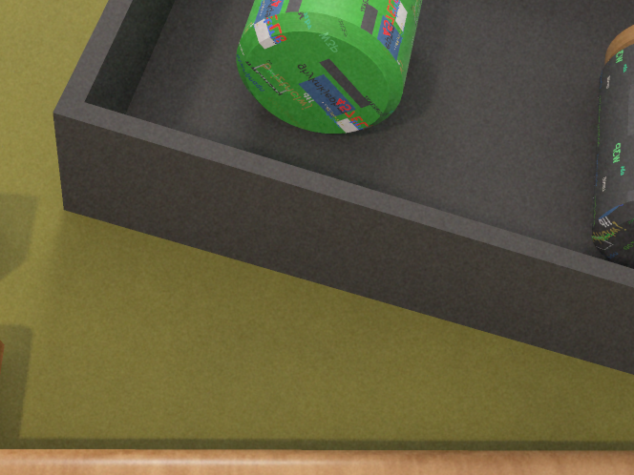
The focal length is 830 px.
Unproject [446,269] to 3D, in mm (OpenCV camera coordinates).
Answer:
(57, 14, 363)

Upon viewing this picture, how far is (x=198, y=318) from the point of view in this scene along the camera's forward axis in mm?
379

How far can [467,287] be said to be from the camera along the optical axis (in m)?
0.373

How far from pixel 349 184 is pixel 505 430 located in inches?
5.52

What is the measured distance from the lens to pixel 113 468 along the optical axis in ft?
1.037

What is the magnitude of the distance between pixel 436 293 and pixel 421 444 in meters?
0.068

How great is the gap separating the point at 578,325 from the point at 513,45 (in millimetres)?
197

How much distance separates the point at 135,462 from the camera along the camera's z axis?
320 mm

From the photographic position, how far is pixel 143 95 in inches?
16.82

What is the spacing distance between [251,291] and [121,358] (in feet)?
0.216

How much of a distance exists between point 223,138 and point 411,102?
0.358 ft

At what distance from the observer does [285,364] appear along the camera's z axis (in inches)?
14.83

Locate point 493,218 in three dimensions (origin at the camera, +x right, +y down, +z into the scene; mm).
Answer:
(93, -10, 435)

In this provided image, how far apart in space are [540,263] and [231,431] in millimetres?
149

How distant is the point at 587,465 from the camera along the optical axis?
355mm

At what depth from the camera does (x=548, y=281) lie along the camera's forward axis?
0.354 meters

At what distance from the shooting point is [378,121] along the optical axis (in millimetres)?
417

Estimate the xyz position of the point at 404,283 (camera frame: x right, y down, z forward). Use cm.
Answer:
(4.0, 2.1, 38.2)
